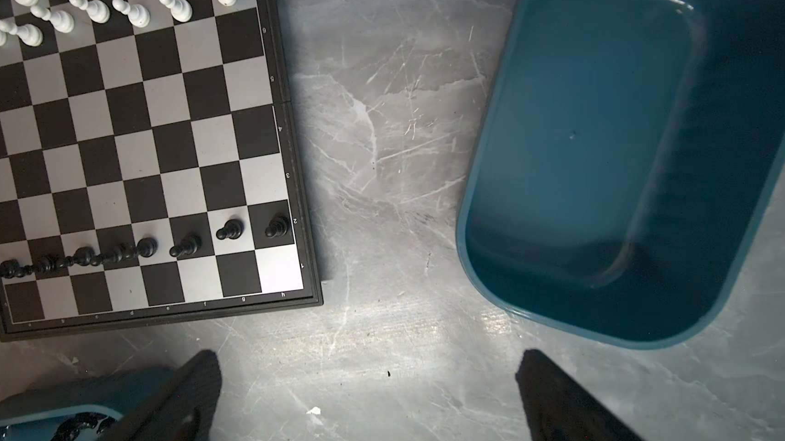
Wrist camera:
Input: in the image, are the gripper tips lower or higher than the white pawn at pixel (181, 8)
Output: lower
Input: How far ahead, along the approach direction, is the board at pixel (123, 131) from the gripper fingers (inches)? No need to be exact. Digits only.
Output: 8
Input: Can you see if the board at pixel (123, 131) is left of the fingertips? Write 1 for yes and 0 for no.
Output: 1
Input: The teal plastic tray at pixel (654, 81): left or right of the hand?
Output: right
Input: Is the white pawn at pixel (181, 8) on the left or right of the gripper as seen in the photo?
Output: left
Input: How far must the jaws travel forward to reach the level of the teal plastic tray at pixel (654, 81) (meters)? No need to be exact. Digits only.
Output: 0.18
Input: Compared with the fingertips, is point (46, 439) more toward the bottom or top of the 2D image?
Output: bottom
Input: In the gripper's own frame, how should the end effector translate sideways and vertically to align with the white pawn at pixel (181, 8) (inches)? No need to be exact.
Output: left by 6; up by 4
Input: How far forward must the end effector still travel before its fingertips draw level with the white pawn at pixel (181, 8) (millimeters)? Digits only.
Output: 214
